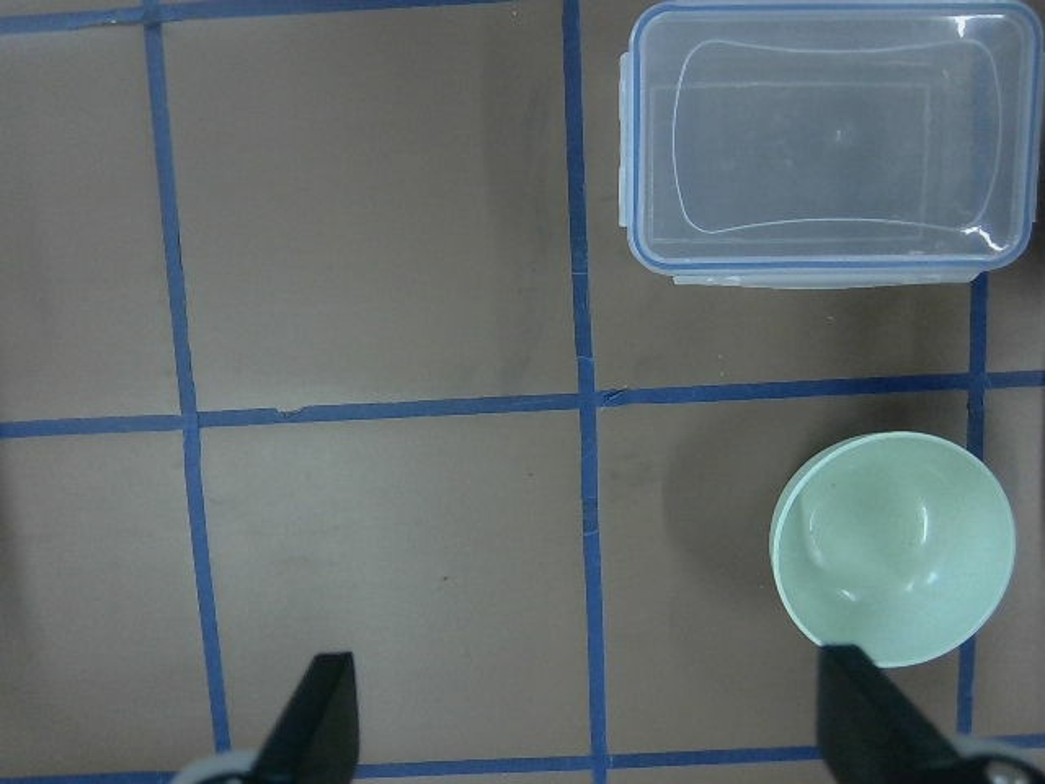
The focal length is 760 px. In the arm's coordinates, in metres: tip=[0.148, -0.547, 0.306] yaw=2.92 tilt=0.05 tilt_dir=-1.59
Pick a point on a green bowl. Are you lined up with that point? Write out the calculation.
Green bowl: at (893, 530)
Where the gripper would land: (552, 453)
Gap right in the image ≈ 0.209 m
Gap up in the image ≈ -0.050 m
Image right, in the arm's axes = (cos(yaw), sin(yaw)) = (cos(2.92), sin(2.92)) = (-0.976, 0.220)
Image up, in the arm's axes = (-sin(yaw), cos(yaw)) = (-0.220, -0.976)
Move = gap right × image right + gap up × image up = 0.209 × (-0.976, 0.220) + (-0.050) × (-0.220, -0.976) = (-0.193, 0.095) m
Goal = tip + move = (0.148, -0.547) + (-0.193, 0.095) = (-0.045, -0.452) m
Distance to move = √((-0.193)² + 0.095²) = 0.215 m
Lined up (within 0.02 m)? 0.215 ≥ 0.02, so no
